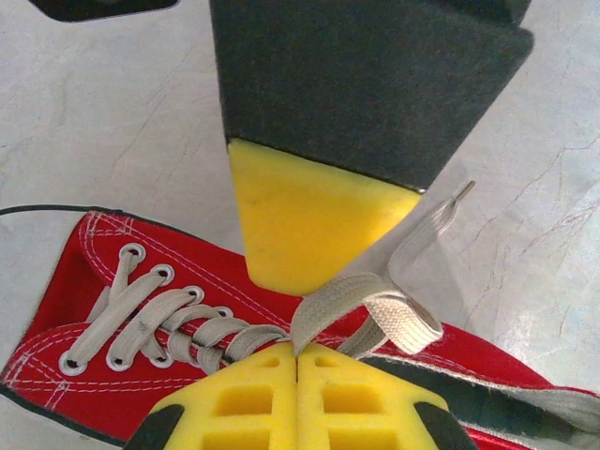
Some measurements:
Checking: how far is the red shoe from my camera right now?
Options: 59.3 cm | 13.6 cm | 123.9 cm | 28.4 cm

13.6 cm

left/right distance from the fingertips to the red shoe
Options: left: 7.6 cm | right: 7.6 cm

left: 7.6 cm

